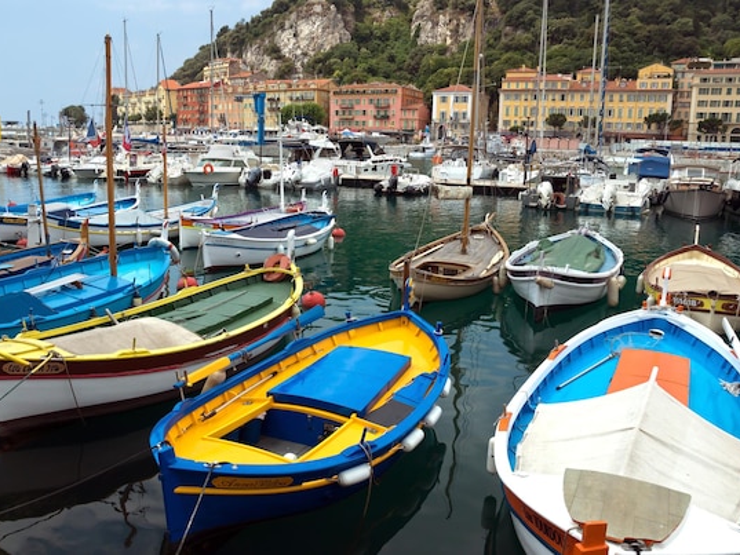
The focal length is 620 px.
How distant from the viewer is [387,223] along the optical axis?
37.5 m

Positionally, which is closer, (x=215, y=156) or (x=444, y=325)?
(x=444, y=325)

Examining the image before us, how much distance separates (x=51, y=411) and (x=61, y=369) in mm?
927

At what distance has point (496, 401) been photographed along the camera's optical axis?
531 inches

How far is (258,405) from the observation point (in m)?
9.67

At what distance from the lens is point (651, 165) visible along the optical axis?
4806 cm

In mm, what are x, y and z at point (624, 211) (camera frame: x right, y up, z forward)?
(16593, 4311, 40997)

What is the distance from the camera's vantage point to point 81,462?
1062 cm

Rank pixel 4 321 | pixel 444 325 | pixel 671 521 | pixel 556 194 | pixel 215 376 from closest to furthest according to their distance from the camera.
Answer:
pixel 671 521, pixel 215 376, pixel 4 321, pixel 444 325, pixel 556 194

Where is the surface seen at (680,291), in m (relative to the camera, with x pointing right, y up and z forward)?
(8.28, -0.37, 16.87)

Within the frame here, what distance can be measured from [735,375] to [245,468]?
27.8 feet

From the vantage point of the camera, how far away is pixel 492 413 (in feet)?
42.2

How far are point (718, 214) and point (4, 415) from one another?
42.3 meters

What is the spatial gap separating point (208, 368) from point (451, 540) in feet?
15.0

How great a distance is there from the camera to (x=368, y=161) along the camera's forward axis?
6206 cm

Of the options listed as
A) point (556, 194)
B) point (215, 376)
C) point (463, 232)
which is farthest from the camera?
point (556, 194)

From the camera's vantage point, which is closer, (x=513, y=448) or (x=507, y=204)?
(x=513, y=448)

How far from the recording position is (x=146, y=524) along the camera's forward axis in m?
9.04

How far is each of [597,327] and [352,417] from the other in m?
5.73

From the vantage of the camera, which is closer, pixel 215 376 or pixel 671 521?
pixel 671 521

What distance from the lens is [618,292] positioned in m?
20.4

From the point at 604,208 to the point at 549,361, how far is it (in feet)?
109

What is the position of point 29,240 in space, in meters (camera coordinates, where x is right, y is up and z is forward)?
(-14.39, 1.57, 25.78)
